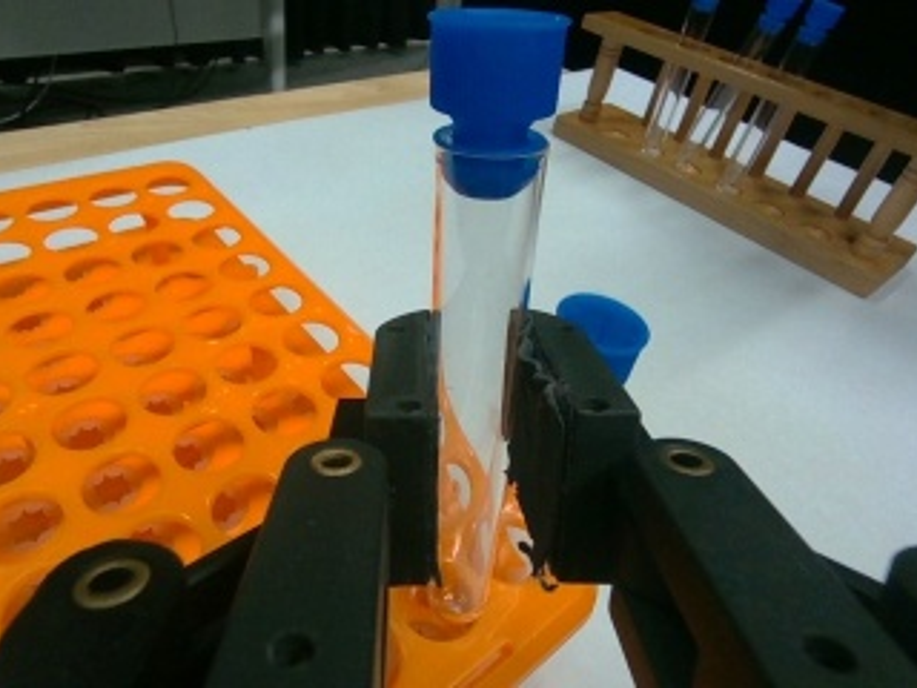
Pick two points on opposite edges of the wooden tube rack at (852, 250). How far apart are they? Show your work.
Physical size ≈ 21.3 cm
Edges: (589, 100), (907, 214)
Apparent size = sqrt((907 - 589)^2 + (214 - 100)^2) = 338 px
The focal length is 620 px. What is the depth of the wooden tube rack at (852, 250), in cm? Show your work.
Distance from the camera = focal length * physical size / apparent size = 620 * 21.3 / 338 = 39.1 cm
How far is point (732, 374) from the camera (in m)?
0.287
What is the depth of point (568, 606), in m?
0.143
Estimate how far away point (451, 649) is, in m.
0.131
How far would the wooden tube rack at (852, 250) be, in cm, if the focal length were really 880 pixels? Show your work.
Distance from the camera = focal length * physical size / apparent size = 880 * 21.3 / 338 = 55.5 cm
